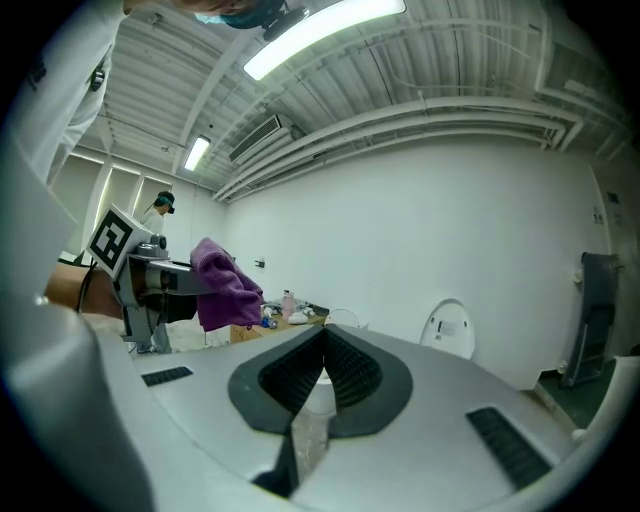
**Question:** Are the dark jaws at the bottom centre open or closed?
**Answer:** They look partly open.

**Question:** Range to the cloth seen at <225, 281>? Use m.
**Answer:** Approximately 0.17 metres.

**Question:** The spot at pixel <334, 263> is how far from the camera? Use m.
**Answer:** Approximately 1.66 metres.

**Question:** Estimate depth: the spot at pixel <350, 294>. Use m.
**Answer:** Approximately 1.49 metres.

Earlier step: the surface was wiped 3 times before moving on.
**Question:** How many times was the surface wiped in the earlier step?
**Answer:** The surface was wiped 3 times.

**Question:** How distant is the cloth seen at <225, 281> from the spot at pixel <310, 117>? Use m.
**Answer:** Approximately 2.27 metres.

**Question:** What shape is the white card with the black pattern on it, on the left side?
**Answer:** The card is square.

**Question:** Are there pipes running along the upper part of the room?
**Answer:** Yes, several white pipes run along there.

